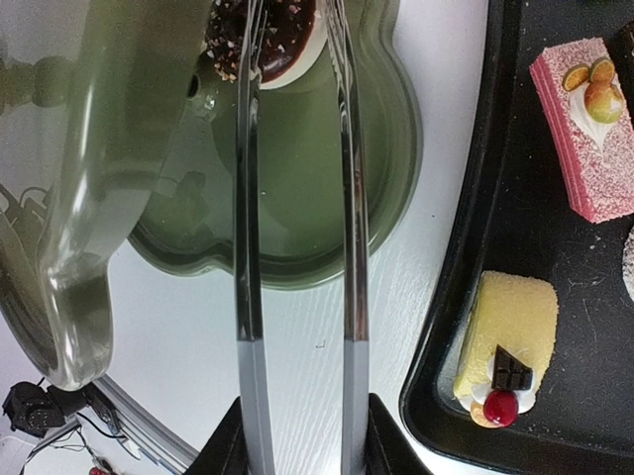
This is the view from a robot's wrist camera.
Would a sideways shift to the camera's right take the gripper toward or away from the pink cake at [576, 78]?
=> toward
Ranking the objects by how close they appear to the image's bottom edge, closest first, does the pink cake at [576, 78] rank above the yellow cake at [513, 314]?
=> no
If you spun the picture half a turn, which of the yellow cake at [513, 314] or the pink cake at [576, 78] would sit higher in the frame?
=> the yellow cake
